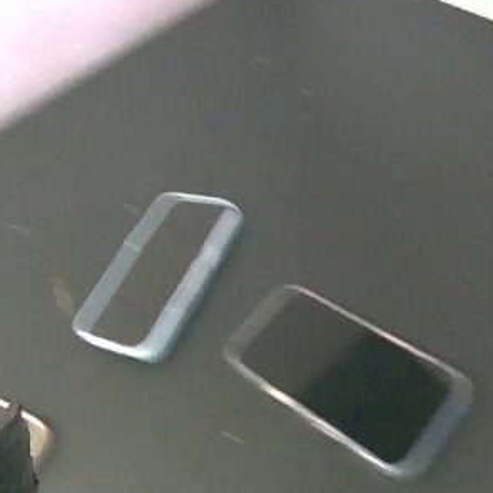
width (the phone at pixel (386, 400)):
7.8 centimeters.
